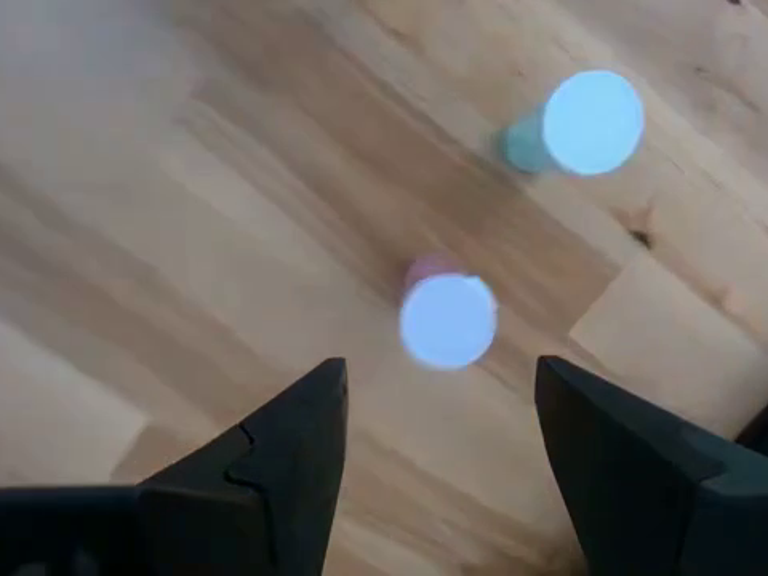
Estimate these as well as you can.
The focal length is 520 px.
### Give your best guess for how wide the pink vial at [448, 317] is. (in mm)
~27 mm.

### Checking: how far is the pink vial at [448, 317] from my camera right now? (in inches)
~5.5 in.

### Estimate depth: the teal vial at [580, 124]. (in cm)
~13.3 cm.

